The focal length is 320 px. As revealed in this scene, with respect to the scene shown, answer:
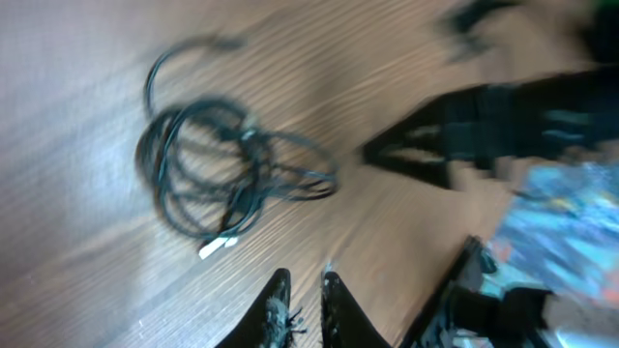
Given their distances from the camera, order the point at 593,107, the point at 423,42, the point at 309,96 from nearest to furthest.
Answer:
1. the point at 593,107
2. the point at 309,96
3. the point at 423,42

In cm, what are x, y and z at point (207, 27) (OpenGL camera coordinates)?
(-10.5, 14.9, -31.7)

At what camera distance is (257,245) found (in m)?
0.34

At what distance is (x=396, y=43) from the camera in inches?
19.77

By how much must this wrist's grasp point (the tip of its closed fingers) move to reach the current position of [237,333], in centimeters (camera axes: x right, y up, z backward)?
(-1.3, 0.4, 3.7)

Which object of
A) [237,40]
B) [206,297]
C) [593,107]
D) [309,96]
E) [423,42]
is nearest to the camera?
[593,107]

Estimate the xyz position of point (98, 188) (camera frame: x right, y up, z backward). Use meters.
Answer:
(-0.173, -0.011, -0.254)

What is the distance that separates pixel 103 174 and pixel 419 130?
0.830 ft

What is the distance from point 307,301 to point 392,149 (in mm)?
224

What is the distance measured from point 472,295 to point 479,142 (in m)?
0.36

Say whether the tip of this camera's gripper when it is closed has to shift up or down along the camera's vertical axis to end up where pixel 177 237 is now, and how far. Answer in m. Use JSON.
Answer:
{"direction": "down", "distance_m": 0.024}

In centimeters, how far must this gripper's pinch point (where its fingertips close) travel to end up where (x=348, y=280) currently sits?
34.0

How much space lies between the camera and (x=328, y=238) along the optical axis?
39.7cm

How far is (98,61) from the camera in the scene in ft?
0.85

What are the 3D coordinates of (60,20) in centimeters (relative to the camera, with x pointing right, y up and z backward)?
(-19.7, 12.1, -24.6)

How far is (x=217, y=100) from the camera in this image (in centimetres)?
31.9

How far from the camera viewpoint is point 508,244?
1.06 m

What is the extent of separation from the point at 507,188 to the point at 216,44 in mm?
707

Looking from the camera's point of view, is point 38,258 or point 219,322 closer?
point 38,258

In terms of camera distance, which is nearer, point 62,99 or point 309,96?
point 62,99

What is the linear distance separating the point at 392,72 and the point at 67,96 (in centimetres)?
41.6

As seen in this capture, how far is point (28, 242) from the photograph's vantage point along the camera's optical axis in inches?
8.96

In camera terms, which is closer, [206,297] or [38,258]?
[38,258]

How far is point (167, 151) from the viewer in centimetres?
28.8

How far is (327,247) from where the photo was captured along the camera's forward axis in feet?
1.30

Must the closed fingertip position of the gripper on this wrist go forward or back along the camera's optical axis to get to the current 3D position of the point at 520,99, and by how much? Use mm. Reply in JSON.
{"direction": "forward", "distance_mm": 118}

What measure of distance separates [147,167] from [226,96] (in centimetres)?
10.7
